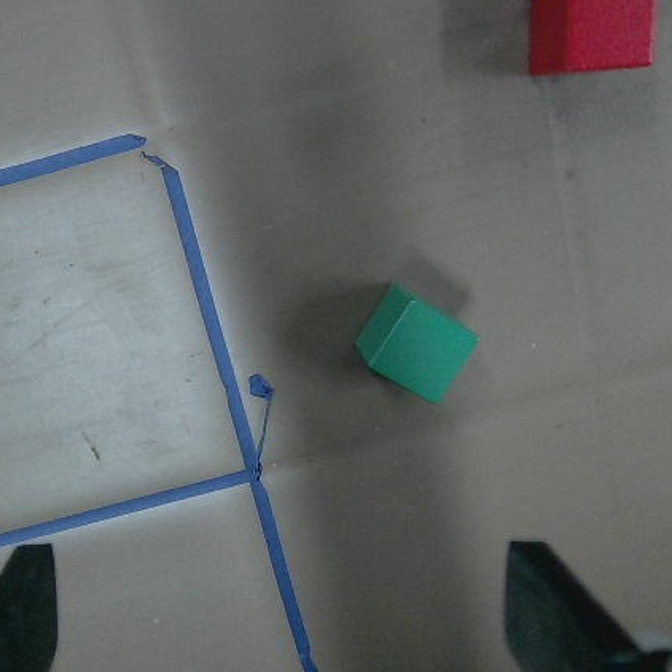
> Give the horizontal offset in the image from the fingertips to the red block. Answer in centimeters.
right: 18.2 cm
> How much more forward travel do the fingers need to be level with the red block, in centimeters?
26.2 cm
